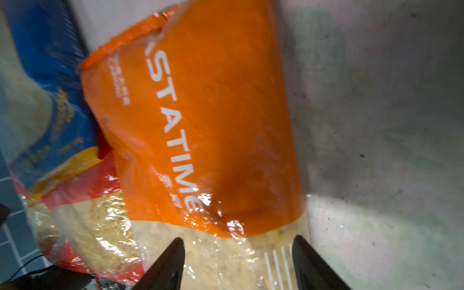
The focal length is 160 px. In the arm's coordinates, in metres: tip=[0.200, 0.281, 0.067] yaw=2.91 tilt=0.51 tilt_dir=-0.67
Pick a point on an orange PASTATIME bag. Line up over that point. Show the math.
Orange PASTATIME bag: at (184, 90)
Where the gripper would land: (240, 234)
Error right in the picture ≈ -0.037 m
Error up in the picture ≈ 0.081 m
Picture right, in the arm's axes = (cos(yaw), sin(yaw)) = (cos(2.91), sin(2.91)) = (-0.973, 0.230)
Picture up, in the arm's axes = (-sin(yaw), cos(yaw)) = (-0.230, -0.973)
Move = error right · picture right + error up · picture up = -0.037 · (-0.973, 0.230) + 0.081 · (-0.230, -0.973) = (0.017, -0.087) m
Goal = tip + move = (0.200, 0.281) + (0.017, -0.087) = (0.217, 0.194) m
Distance to move = √(0.017² + (-0.087)²) = 0.089 m
Lined up already (within 0.02 m)? 0.089 ≥ 0.02, so no
